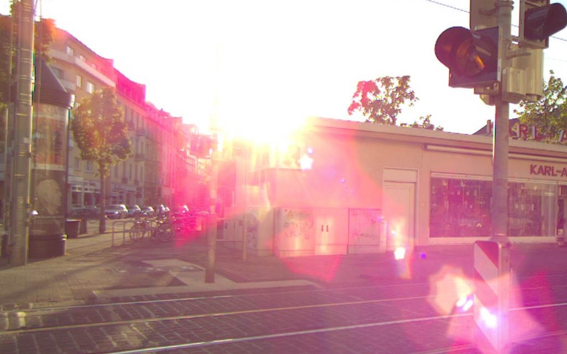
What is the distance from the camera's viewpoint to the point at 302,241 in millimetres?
15964

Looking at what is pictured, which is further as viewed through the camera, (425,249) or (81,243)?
(81,243)

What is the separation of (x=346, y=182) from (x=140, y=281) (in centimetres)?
853

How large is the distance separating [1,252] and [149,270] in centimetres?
612

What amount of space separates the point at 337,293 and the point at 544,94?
29.8 meters

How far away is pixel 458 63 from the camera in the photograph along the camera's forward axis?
3.84 meters

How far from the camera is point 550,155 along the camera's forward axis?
20.6 meters

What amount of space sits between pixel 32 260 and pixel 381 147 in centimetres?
1027

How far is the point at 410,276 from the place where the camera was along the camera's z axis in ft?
37.3

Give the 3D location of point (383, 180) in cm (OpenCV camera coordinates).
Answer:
(336, 11, 1795)

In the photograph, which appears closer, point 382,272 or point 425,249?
point 382,272

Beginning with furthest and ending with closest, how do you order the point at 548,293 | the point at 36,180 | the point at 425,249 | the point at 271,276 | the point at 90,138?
1. the point at 90,138
2. the point at 425,249
3. the point at 36,180
4. the point at 271,276
5. the point at 548,293

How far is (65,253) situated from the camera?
15.6m

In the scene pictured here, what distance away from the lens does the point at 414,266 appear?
12223mm

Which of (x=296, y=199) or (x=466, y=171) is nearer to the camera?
(x=296, y=199)

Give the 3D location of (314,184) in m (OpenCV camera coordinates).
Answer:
(0.99, 0.22, 16.78)

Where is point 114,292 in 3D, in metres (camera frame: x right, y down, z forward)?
(-2.63, 1.76, 9.05)

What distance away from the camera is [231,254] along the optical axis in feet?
50.6

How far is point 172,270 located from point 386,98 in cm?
2954

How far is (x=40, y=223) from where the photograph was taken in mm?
15701

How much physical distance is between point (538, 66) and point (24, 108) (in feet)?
40.3

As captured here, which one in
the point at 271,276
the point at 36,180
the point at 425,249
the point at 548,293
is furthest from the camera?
the point at 425,249

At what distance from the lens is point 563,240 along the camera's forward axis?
21.9 metres
